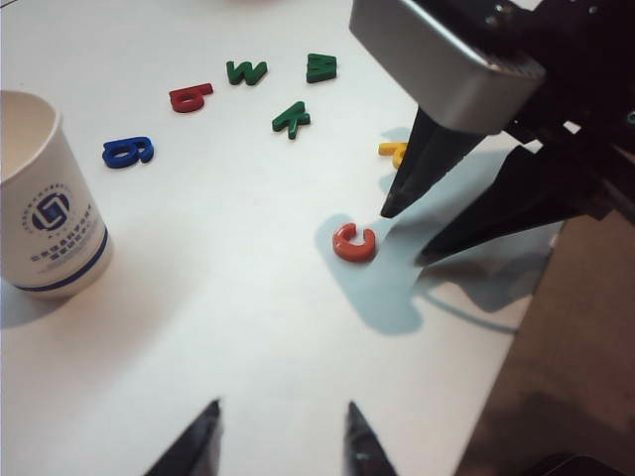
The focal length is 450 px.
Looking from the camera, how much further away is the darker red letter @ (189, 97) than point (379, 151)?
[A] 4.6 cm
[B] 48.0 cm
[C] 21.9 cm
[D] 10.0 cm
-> [A]
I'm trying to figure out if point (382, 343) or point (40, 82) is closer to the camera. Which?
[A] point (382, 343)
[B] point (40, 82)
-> [A]
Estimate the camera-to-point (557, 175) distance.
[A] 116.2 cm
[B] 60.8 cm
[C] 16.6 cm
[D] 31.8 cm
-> [C]
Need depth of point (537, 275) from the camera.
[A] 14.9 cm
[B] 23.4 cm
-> [B]
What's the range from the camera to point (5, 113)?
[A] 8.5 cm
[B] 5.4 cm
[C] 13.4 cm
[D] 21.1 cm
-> [D]
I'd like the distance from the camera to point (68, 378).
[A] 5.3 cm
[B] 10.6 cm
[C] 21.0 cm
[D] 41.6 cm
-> [C]
